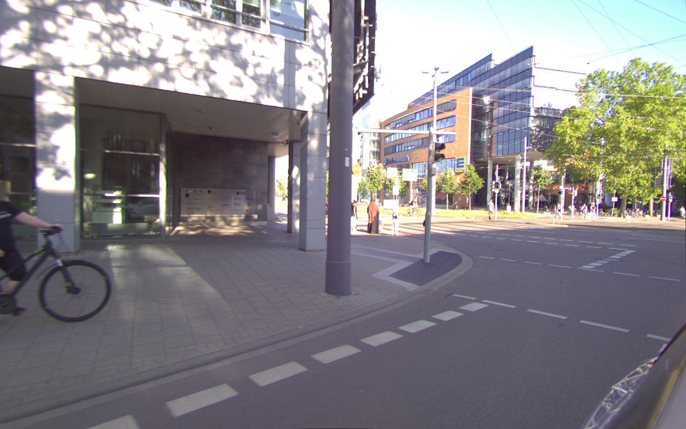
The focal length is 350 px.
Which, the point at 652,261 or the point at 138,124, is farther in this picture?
the point at 138,124

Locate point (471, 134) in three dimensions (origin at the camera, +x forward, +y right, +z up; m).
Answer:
(70.82, 26.52, 14.56)

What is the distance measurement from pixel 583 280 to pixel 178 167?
16390 millimetres

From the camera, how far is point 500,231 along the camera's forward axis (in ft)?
63.2

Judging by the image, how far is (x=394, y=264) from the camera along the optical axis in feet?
28.7

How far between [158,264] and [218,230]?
712 cm

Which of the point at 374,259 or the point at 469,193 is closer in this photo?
the point at 374,259

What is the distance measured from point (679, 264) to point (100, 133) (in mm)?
20088

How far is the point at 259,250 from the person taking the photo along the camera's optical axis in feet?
32.0

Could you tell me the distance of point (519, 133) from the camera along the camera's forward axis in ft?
200

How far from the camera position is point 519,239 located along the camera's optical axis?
15.4m

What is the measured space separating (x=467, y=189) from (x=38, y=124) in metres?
70.5

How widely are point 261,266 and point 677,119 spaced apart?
55.1 meters

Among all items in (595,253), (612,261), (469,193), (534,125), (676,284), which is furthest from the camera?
(469,193)

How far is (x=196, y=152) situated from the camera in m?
17.4

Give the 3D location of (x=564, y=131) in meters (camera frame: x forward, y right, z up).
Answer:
(49.80, 31.75, 10.70)

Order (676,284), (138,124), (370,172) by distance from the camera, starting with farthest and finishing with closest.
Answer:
1. (370,172)
2. (138,124)
3. (676,284)

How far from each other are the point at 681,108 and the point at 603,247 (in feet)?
145

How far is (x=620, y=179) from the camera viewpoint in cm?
4743

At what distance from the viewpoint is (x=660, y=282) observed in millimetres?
7275

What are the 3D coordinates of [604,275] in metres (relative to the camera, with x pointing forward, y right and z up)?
(7.90, 5.93, -1.39)

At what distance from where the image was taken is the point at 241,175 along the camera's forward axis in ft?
60.5

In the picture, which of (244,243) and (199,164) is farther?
(199,164)
